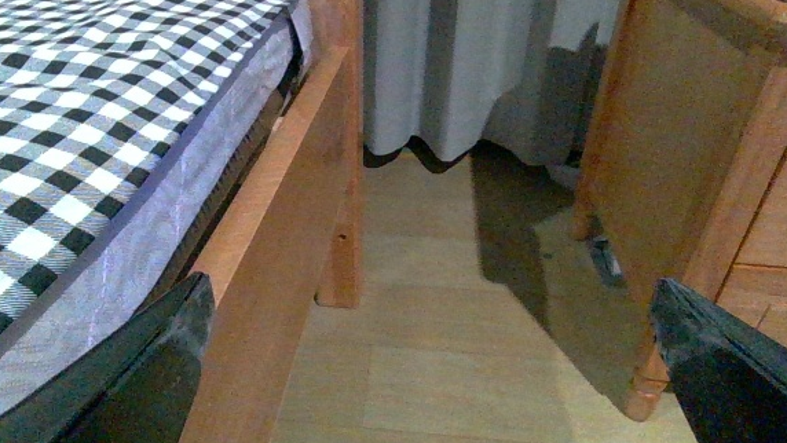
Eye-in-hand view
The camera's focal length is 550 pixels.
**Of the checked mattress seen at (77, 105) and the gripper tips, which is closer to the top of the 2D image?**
The checked mattress seen at (77, 105) is nearer the top of the 2D image than the gripper tips.

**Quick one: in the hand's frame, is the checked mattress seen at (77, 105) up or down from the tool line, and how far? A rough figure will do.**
It's 1 inch down.

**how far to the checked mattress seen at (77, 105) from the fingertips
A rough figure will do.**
My estimate: 8 inches.

